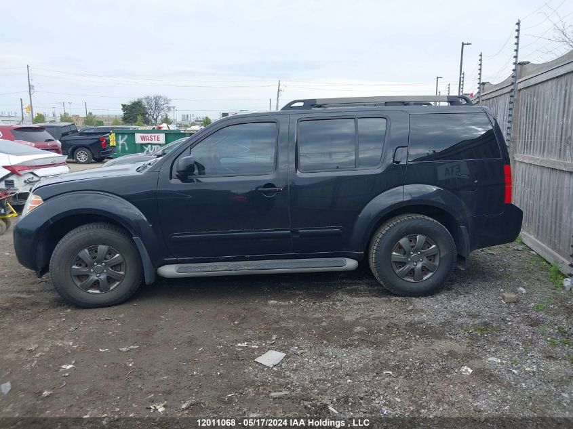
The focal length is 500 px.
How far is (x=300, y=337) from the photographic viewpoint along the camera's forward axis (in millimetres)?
4148

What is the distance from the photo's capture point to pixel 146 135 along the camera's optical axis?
60.0 ft

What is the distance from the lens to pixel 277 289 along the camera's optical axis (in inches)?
210

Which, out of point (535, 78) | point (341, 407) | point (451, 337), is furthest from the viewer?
point (535, 78)

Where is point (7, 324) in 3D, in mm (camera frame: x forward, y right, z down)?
(4520, -2513, 994)

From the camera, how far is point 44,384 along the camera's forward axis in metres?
3.47

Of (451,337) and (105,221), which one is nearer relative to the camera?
(451,337)

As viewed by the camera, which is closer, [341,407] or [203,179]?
[341,407]

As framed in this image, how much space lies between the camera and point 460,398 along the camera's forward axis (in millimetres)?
3207

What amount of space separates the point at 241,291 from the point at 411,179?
6.89 feet

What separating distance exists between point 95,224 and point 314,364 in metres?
2.55

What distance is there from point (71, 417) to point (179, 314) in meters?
1.72

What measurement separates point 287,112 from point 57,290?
111 inches

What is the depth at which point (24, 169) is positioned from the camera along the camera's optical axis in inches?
360

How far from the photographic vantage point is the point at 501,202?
5.05m

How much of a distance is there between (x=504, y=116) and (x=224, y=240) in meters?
5.52

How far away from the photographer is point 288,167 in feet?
16.0

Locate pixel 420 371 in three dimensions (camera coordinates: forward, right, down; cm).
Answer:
(355, 94, 111)

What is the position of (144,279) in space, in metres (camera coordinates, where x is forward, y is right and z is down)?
(5.20, -1.47, 0.67)

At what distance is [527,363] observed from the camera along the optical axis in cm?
365

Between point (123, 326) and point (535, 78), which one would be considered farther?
point (535, 78)

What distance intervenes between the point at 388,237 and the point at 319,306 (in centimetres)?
95

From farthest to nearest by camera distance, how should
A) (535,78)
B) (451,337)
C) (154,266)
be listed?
(535,78), (154,266), (451,337)
